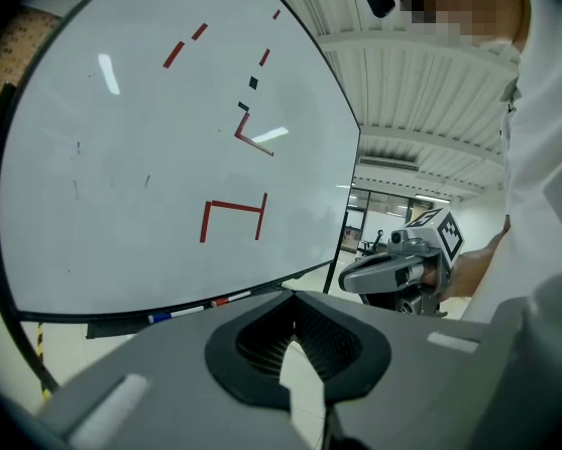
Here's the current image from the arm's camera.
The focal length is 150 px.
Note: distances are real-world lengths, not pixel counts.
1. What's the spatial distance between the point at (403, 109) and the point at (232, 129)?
2.552 m
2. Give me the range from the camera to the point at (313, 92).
0.406 m
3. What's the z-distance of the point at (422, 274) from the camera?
0.142 m
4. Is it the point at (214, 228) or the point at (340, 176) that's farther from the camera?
The point at (340, 176)
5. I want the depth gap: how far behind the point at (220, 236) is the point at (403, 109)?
1.094 m
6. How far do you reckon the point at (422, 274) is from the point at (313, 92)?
0.585 m
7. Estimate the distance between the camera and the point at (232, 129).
0.268 m
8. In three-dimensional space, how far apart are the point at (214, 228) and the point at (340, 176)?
0.648 m
